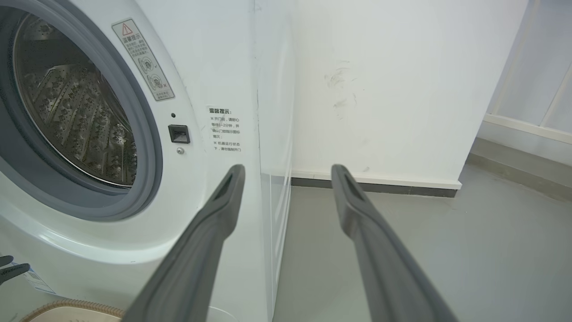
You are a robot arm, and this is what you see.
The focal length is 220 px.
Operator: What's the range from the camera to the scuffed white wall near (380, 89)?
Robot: 0.785 m
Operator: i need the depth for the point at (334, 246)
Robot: 0.712 m
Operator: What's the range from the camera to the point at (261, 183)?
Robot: 0.264 m
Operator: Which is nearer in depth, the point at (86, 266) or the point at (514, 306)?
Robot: The point at (86, 266)
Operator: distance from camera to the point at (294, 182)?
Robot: 1.002 m
